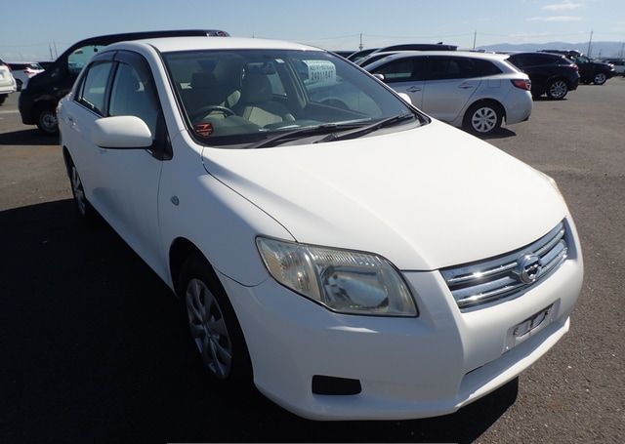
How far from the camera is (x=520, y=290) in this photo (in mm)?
1987

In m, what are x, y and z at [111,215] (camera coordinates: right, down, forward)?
(-1.50, -0.05, 3.70)

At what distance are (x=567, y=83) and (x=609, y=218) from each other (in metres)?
14.3

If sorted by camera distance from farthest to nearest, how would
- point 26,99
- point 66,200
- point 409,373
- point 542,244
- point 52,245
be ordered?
point 26,99, point 66,200, point 52,245, point 542,244, point 409,373

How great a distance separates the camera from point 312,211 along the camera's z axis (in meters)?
1.99

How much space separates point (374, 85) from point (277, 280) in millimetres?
2187

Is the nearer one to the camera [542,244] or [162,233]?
[542,244]

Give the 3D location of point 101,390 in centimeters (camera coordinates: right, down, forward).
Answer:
(-106, 84, 248)

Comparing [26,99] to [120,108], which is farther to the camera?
[26,99]

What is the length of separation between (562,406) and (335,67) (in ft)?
8.60

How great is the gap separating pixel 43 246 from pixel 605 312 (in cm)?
437

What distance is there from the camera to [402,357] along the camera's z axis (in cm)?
177

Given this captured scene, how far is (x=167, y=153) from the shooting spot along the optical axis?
2594mm

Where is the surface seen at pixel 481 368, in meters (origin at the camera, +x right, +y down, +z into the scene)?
(0.67, 0.58, 1.95)

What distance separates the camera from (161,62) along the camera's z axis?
117 inches

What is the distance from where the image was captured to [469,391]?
1899 mm

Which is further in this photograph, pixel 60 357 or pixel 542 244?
pixel 60 357

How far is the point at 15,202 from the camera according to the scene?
5609 millimetres

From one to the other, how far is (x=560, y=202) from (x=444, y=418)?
1196 millimetres

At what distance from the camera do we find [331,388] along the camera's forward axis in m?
1.86

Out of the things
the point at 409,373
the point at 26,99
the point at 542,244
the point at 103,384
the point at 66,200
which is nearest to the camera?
the point at 409,373

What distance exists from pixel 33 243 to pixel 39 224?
0.55 m

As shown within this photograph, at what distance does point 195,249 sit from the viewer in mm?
2297
